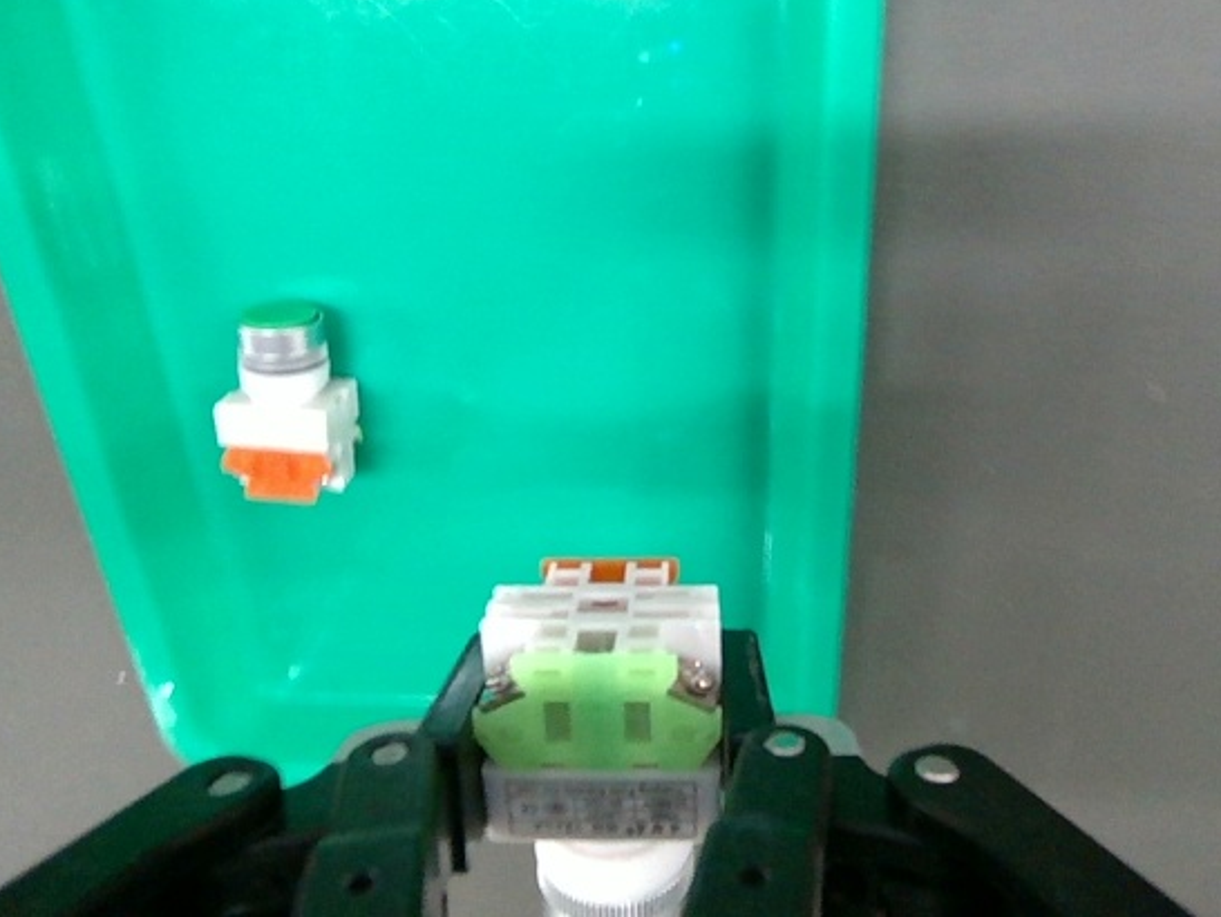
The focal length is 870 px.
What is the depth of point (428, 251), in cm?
28.5
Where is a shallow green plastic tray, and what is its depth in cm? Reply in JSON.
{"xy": [524, 106], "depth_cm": 26.6}
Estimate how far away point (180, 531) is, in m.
0.318
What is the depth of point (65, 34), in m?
0.258
